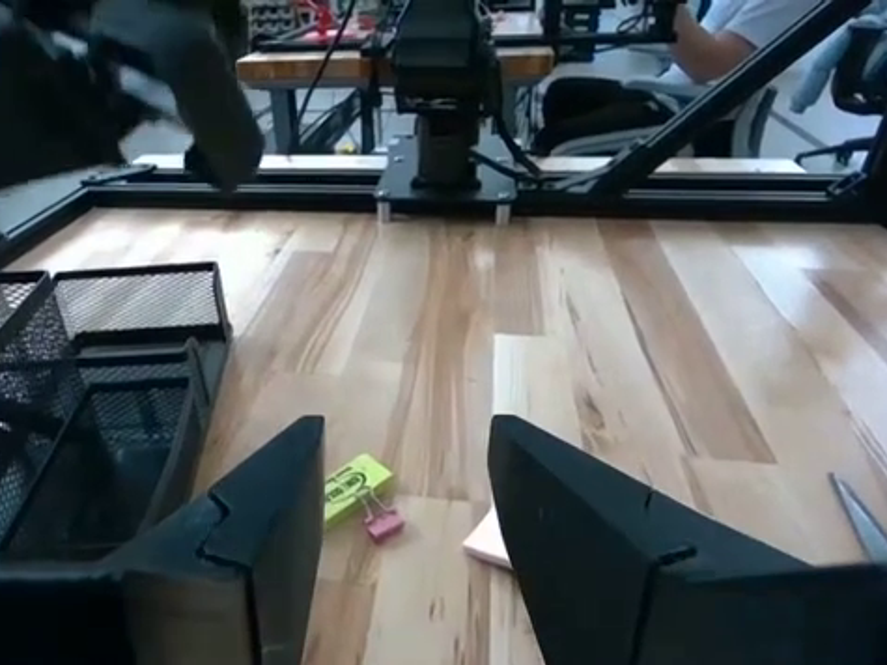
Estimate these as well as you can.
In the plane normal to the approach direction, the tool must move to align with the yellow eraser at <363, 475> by 0.9 cm to the left and 10.0 cm down.
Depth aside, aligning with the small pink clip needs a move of 0.1 cm to the left and 10.7 cm down.
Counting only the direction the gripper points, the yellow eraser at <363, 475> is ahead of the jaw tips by 14.7 cm.
